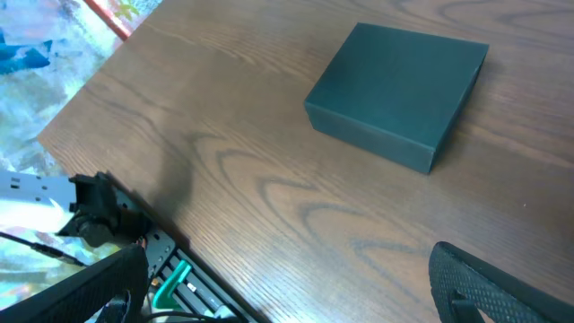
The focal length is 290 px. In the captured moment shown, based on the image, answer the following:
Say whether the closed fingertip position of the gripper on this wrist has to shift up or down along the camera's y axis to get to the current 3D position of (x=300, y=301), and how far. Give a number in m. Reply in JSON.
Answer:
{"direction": "down", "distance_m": 0.164}

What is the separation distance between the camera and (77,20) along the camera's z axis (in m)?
0.817

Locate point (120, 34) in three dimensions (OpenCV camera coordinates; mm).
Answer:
(-519, -398, 914)

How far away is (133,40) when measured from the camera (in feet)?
2.875

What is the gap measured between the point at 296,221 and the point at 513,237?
286mm

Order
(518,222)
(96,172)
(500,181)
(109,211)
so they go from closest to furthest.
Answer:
(518,222)
(500,181)
(109,211)
(96,172)

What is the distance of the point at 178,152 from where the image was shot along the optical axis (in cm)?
60.9

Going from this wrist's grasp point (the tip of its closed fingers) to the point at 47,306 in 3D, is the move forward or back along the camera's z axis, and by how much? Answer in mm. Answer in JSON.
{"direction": "back", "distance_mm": 36}

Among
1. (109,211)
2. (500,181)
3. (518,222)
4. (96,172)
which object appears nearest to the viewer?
(518,222)

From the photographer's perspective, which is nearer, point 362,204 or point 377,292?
point 377,292

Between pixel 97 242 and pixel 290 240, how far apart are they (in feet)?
0.938

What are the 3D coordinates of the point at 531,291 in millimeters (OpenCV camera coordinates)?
(53, 28, 62)

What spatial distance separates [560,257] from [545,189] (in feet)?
0.274

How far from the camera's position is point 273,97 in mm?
591

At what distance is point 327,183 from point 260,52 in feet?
1.198

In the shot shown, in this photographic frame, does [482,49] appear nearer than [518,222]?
No

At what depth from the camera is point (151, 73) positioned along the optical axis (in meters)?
0.768

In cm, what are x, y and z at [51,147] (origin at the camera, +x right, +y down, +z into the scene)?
(-62.2, -3.3, 77.0)

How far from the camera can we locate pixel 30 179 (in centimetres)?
36.9

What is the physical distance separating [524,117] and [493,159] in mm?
82

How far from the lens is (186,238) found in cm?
51.2

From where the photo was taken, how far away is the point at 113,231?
452 millimetres

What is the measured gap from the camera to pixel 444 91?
386mm

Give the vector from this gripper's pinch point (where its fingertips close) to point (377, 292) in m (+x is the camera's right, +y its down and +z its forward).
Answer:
(0.123, 0.139, 0.288)

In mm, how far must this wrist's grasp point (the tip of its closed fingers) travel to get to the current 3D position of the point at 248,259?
388

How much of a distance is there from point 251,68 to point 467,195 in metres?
0.482

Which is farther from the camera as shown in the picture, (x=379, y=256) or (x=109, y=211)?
(x=109, y=211)
